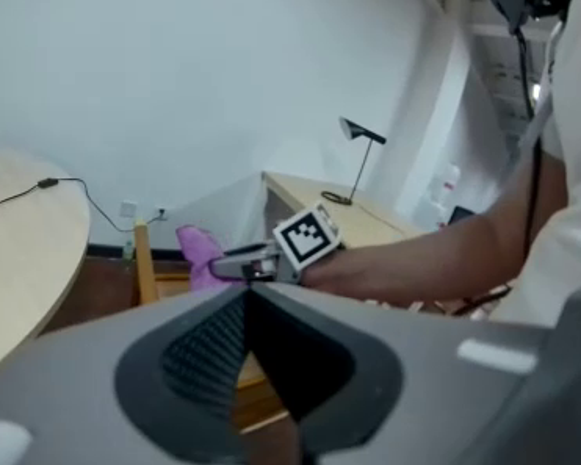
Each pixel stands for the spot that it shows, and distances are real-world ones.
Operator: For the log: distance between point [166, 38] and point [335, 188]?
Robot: Close to 139.3 cm.
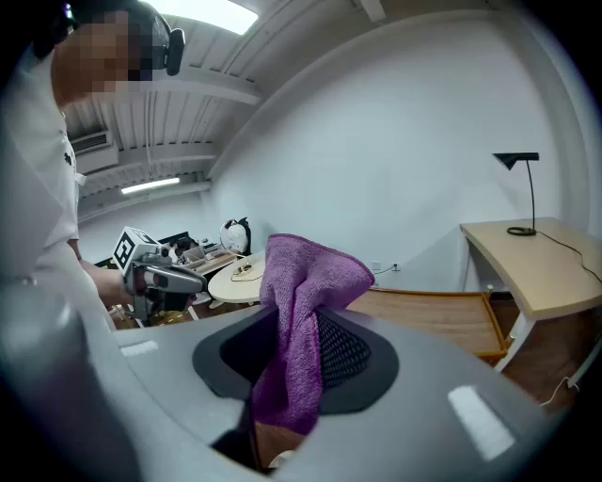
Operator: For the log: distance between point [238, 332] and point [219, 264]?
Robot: Close to 164.0 cm.
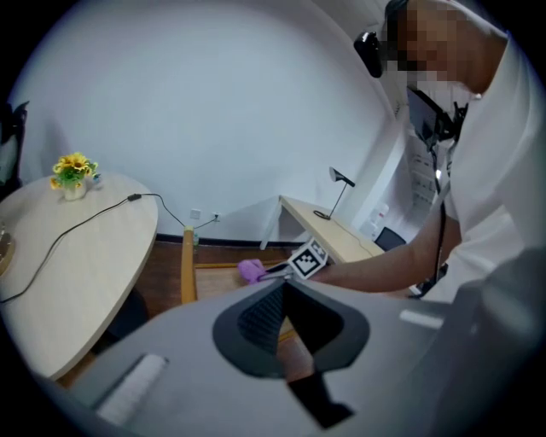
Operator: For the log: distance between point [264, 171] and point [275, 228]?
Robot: Close to 67.9 cm.
